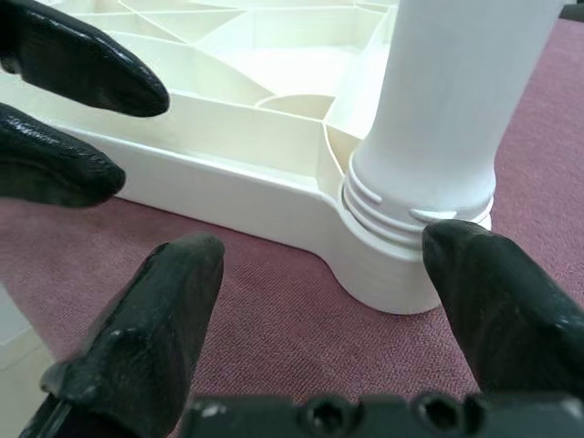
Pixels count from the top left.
From the viewpoint of this photo, the surface at 421,124 is 0.09 m away.
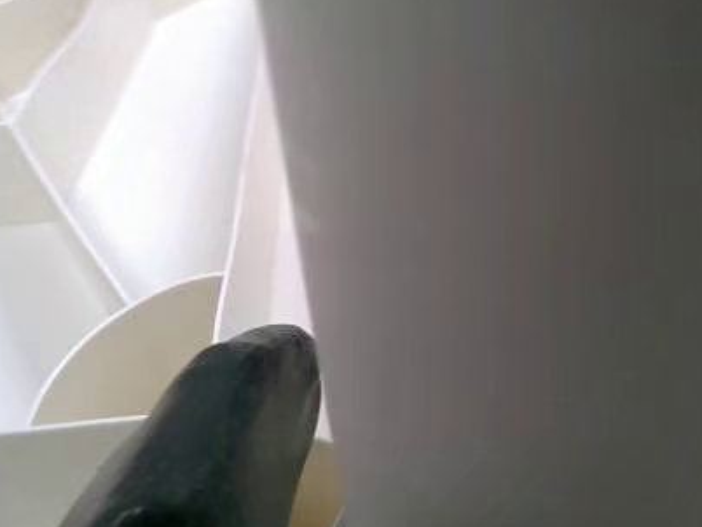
From the viewpoint of this photo, the surface at 697,250 is 0.05 m away.
